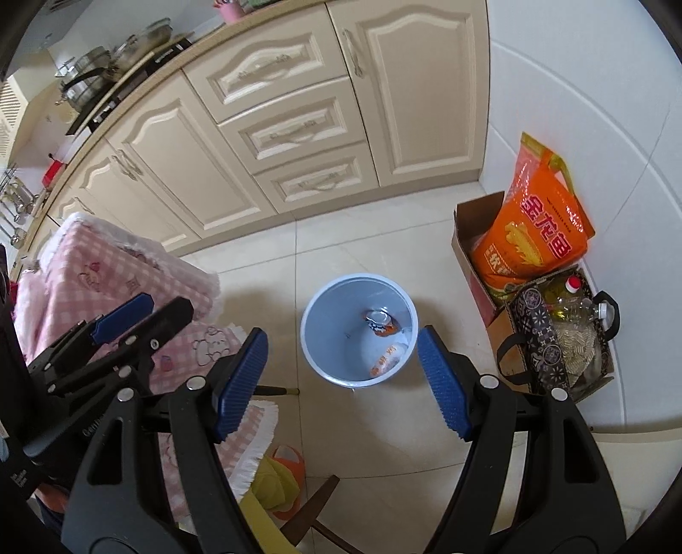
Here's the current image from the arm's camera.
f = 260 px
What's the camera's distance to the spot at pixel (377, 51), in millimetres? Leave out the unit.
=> 509
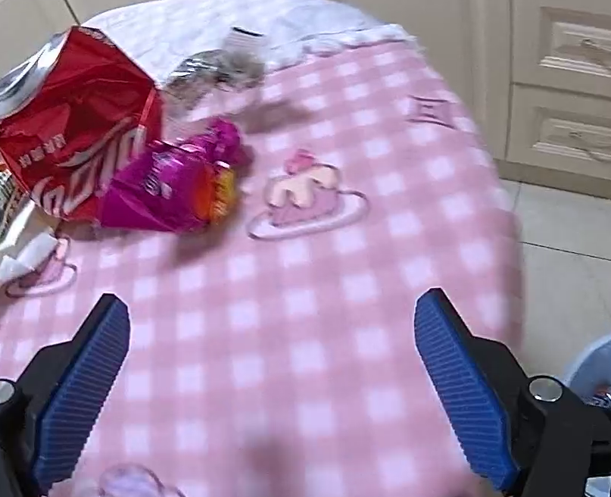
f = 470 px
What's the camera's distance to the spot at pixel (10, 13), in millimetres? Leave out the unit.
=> 982
